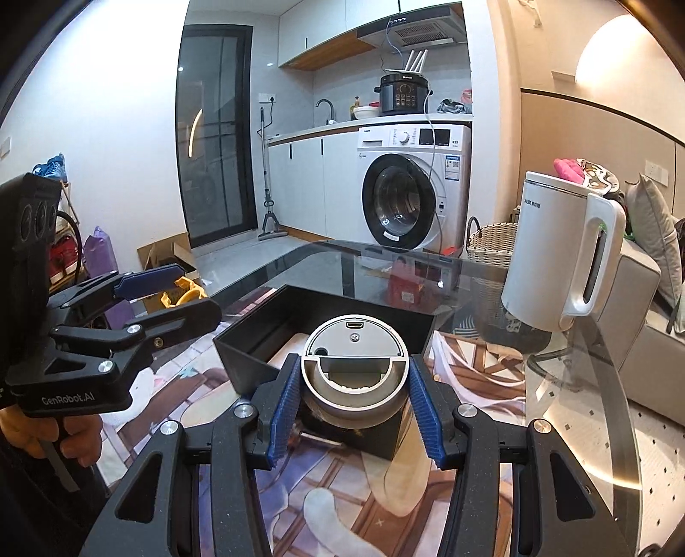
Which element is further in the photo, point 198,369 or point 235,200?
point 235,200

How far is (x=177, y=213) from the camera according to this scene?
3.877 ft

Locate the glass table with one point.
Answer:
(577, 385)

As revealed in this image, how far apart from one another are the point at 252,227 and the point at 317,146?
1029 millimetres

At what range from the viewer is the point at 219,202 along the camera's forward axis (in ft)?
6.383

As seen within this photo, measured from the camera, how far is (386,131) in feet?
3.635

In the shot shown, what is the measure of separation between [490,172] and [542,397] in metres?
0.889

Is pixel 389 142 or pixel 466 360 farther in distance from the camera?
pixel 389 142

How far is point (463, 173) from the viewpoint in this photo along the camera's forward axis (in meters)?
0.967

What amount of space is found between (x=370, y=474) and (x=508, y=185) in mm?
1340

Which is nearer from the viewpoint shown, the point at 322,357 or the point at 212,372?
the point at 322,357

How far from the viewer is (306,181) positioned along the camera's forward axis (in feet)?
5.932

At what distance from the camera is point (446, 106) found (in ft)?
3.200

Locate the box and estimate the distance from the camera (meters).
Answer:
[253,342], 0.263 meters

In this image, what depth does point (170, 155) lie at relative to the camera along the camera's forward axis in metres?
1.013

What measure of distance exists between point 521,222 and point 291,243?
1.966m

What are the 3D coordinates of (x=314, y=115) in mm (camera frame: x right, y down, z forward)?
(-401, -1783, 2111)

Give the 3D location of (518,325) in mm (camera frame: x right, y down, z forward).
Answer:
(263, 47, 366)

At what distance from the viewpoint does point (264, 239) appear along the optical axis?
2.217m
